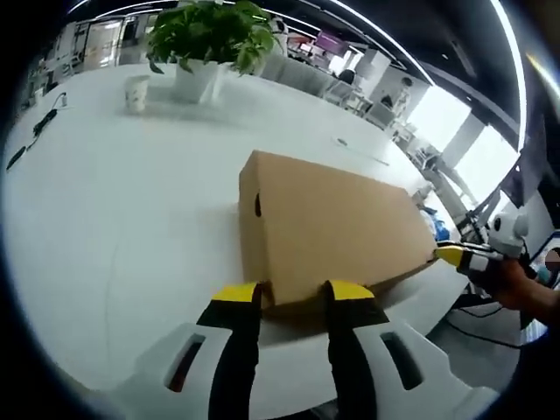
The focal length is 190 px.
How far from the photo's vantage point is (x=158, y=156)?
0.248 meters

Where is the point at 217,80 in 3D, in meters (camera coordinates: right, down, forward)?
(-0.186, -0.326, 0.387)

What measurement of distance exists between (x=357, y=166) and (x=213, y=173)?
0.399m

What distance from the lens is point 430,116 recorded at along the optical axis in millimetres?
3372

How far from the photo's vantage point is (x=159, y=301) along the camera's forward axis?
132mm

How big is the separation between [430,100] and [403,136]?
5.152 feet

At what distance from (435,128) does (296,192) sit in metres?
5.220

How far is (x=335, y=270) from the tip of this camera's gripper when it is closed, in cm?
3.9

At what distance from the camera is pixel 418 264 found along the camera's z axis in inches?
7.00

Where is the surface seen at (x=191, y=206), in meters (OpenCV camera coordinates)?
(-0.127, 0.004, 0.220)

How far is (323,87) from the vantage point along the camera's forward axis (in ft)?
3.377

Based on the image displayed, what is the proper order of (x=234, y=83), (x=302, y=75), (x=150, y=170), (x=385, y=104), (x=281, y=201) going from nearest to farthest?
(x=281, y=201) → (x=150, y=170) → (x=234, y=83) → (x=302, y=75) → (x=385, y=104)

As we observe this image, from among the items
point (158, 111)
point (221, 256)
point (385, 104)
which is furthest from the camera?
point (385, 104)

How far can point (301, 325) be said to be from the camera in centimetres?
17.5

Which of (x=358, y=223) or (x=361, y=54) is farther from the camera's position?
(x=361, y=54)

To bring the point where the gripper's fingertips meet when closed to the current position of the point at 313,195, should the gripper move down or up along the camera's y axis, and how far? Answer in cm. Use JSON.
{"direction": "up", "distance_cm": 5.7}

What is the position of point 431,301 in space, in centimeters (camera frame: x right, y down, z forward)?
(31.2, 21.3, 26.7)

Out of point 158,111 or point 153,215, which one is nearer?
point 153,215

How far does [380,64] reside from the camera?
415.8 cm

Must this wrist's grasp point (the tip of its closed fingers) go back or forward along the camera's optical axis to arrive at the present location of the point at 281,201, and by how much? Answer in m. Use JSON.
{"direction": "forward", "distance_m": 0.024}

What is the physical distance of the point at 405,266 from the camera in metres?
0.165

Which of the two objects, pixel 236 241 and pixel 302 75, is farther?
pixel 302 75

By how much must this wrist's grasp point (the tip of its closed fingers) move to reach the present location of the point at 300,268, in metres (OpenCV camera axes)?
(0.011, -0.006, -0.004)

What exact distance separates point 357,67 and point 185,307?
4111 millimetres

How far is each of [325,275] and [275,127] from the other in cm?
42.5

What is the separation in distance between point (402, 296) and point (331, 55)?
380.0 centimetres

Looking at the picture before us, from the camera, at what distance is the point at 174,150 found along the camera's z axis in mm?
270
